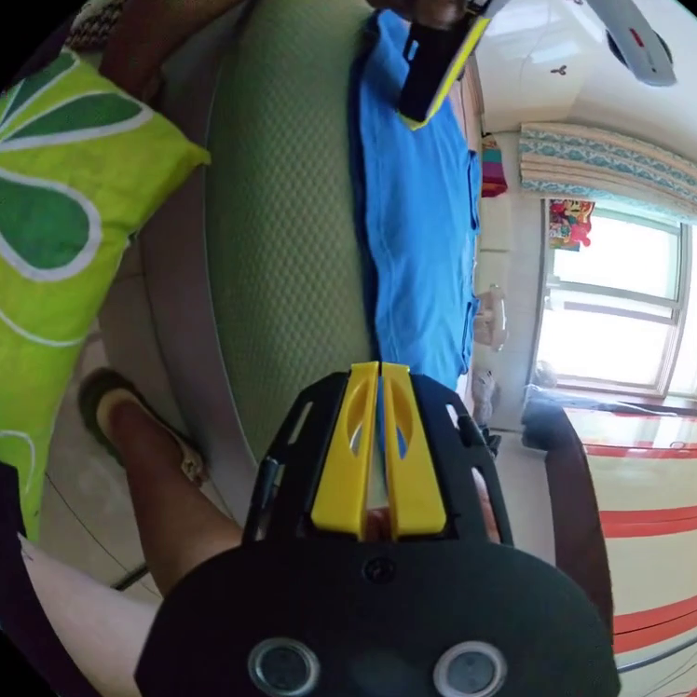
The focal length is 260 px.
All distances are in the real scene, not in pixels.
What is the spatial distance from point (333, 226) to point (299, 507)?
0.231 metres

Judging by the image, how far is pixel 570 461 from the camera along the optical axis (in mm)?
1388

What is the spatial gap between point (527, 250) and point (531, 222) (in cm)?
26.5

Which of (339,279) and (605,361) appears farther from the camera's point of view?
(605,361)

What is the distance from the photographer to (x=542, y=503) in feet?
5.252

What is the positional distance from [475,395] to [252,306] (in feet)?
7.736

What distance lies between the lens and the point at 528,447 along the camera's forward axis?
7.171 ft

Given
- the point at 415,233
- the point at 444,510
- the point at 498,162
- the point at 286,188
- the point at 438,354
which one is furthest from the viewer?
the point at 498,162

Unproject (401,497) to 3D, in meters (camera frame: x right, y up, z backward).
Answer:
(0.013, -0.039, -0.061)

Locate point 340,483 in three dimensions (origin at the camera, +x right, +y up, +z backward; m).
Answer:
(-0.003, -0.037, -0.067)

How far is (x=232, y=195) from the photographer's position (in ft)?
0.746

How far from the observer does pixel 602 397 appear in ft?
6.103

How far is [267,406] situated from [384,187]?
27.0 cm

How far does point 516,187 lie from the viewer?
5.919 feet

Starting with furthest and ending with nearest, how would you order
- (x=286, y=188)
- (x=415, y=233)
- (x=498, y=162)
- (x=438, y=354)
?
(x=498, y=162)
(x=438, y=354)
(x=415, y=233)
(x=286, y=188)

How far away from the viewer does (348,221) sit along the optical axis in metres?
0.232

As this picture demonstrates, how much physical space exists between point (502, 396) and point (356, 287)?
2.799 metres

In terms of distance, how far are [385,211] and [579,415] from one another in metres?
2.473

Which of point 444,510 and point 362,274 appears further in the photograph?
point 362,274

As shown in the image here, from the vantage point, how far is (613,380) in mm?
2027

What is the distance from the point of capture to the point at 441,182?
14.23 inches

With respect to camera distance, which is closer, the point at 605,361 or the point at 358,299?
the point at 358,299

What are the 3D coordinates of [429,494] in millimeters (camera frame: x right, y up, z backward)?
(21, -38, -60)
